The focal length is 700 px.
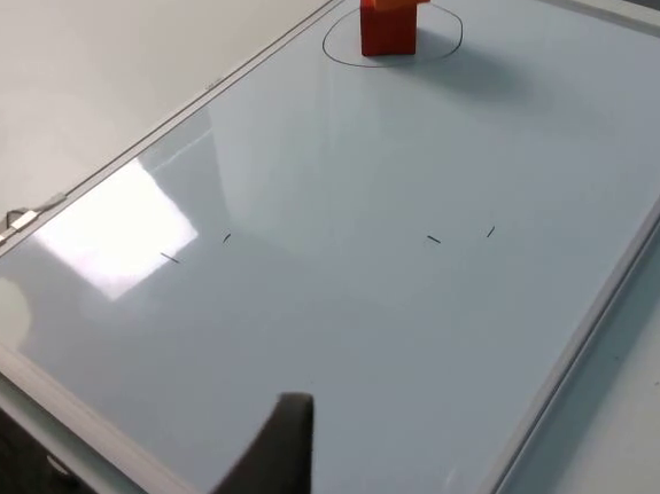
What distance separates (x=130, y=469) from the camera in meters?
0.393

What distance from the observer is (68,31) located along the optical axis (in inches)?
28.29

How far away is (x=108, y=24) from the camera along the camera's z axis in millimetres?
723

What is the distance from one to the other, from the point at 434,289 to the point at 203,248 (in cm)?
16.7

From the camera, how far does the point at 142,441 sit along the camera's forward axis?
15.83 inches

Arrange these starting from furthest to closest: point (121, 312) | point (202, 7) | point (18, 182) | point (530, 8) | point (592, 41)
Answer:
point (202, 7), point (530, 8), point (592, 41), point (18, 182), point (121, 312)

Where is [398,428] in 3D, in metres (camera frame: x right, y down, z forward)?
(0.039, 0.104, 0.399)

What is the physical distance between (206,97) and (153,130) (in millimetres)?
58

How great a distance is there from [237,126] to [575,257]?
0.293m

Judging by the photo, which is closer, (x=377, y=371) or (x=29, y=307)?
(x=377, y=371)

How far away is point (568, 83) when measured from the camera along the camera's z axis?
0.607m

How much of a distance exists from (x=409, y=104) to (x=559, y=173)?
142 millimetres

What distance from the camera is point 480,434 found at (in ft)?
1.292

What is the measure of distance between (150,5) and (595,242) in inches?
20.39

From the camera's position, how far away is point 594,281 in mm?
463

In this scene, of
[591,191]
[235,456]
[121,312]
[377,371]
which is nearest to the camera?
[235,456]

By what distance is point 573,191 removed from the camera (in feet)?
1.702

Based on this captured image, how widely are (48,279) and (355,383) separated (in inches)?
9.04

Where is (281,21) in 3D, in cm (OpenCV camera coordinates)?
(-4.8, -22.8, 71.3)

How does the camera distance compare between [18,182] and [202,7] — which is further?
[202,7]

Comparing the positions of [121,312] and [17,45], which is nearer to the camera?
[121,312]

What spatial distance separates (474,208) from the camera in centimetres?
51.3

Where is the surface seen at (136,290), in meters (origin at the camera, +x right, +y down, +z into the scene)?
(-0.132, 0.030, 0.479)
